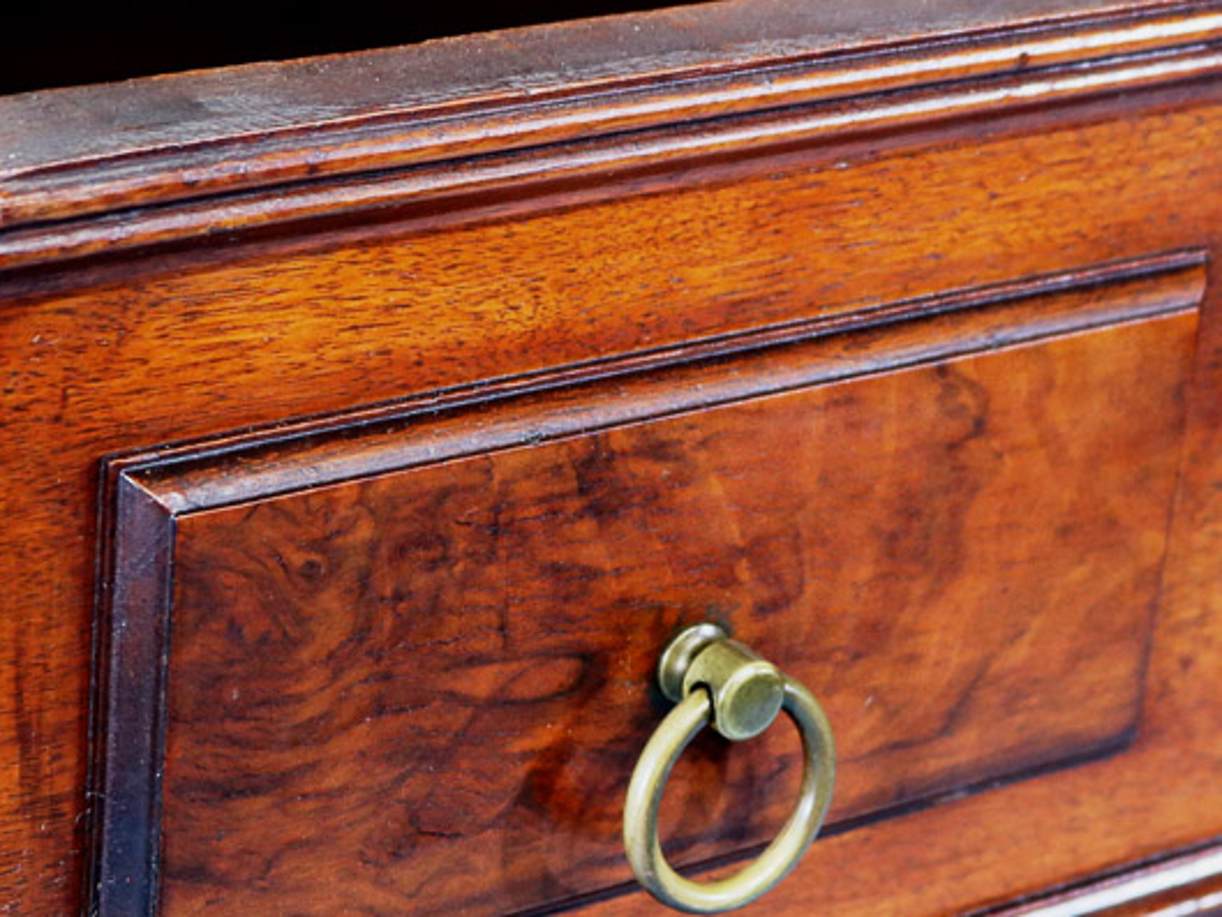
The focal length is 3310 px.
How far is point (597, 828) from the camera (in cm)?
62.0
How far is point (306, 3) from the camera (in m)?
0.766
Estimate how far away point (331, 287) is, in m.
0.548
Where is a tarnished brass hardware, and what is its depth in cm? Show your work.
Position in the image: (738, 717)
Edge pixels: (708, 913), (738, 643)
Size in the image = √((738 − 708)² + (913 − 643)²) = 272 px
Actual size ≈ 4.9 cm
Depth = focal length × actual size / size in the image = 3310 × 4.9 / 272 = 59.6 cm
